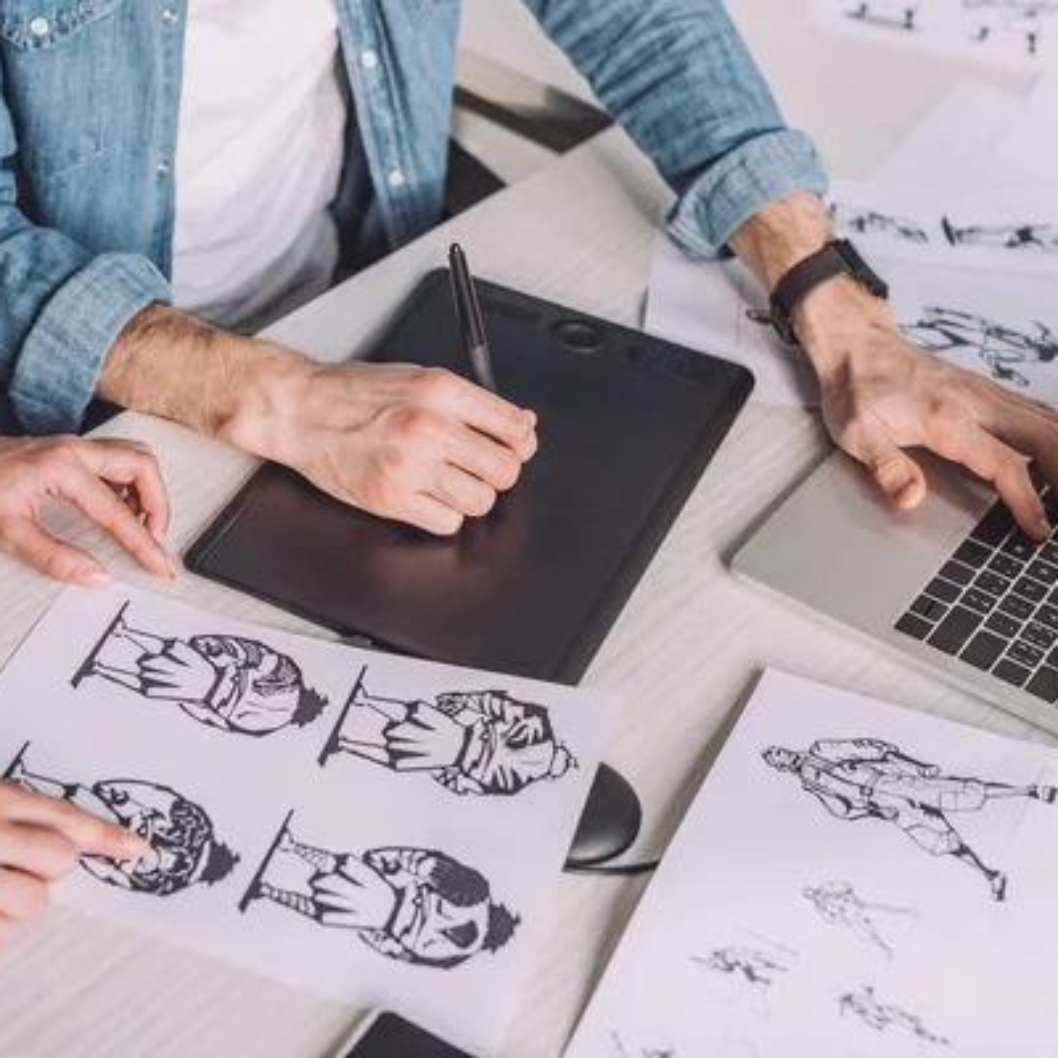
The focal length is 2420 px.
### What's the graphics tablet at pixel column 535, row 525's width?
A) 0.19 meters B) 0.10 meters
A) 0.19 meters

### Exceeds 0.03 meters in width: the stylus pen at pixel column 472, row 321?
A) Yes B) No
B) No

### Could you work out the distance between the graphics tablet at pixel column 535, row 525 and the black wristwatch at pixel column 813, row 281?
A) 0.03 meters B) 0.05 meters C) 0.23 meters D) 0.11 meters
C) 0.23 meters

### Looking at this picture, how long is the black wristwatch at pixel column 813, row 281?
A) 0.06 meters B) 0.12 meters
A) 0.06 meters

